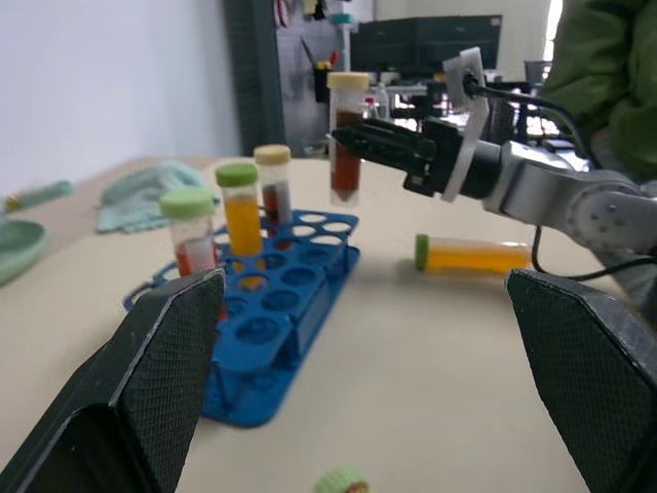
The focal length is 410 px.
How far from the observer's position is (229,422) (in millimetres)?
242

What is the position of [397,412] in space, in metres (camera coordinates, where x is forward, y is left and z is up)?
(0.246, -0.041, -0.099)

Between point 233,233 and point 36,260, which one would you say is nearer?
point 233,233

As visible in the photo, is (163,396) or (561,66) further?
(561,66)

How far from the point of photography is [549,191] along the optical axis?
0.311m

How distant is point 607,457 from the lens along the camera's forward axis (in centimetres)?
6.7

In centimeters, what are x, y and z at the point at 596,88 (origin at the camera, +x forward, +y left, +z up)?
(74.0, -49.3, 30.0)

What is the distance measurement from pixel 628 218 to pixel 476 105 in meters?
0.139

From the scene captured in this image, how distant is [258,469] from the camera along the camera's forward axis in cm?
21.4

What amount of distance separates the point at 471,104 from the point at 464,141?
0.027 meters

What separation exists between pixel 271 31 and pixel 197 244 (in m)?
1.110

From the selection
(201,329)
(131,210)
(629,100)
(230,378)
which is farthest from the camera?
(629,100)

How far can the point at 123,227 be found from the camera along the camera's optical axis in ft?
1.738

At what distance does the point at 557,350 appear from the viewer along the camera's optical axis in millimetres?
79

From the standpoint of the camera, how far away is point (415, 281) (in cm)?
38.4

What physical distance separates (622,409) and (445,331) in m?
0.258

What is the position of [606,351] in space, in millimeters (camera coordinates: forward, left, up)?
(65, -45, -16)

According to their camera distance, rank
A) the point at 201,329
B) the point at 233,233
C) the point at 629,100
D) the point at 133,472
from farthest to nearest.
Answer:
1. the point at 629,100
2. the point at 233,233
3. the point at 201,329
4. the point at 133,472

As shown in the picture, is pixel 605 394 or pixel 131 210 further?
pixel 131 210

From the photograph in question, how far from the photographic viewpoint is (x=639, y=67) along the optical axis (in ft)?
2.222

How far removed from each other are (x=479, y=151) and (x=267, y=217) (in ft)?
0.681

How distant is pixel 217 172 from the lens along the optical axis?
32.2 centimetres

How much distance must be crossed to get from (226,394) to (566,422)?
218 millimetres
